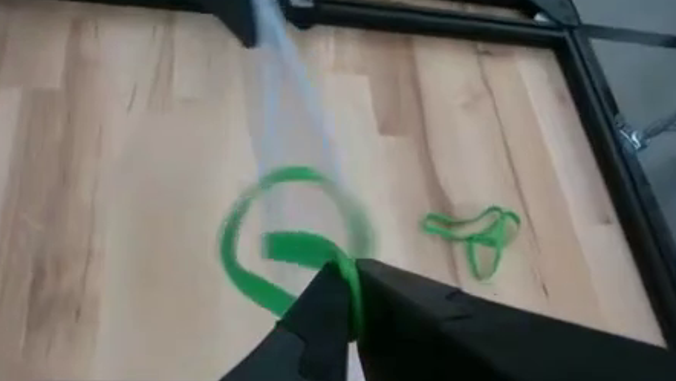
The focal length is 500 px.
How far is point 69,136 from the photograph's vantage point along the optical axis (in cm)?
36.1

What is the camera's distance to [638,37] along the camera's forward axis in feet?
6.38

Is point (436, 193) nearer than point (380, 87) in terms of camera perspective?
Yes

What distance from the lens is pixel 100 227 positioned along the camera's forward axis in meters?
0.34

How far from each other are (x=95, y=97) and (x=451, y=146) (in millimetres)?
311

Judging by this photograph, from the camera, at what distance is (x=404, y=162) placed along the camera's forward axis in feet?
1.45

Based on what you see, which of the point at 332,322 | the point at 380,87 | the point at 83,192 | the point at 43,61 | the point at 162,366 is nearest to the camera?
the point at 332,322

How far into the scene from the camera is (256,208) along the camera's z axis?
1.244 ft

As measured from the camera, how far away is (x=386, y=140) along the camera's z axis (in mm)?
446

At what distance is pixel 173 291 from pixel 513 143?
1.116 feet

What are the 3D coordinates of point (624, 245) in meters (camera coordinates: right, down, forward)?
(0.261, 0.051, 0.472)

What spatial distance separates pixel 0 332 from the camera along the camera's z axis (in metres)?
0.29

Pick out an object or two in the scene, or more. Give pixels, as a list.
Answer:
- green rubber band (286, 248)

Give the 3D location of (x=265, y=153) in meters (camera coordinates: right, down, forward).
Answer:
(-0.060, -0.030, 0.403)

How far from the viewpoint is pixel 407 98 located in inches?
18.73

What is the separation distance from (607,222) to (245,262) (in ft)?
1.11

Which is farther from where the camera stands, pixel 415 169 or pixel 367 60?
pixel 367 60

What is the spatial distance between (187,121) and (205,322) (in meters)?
0.16
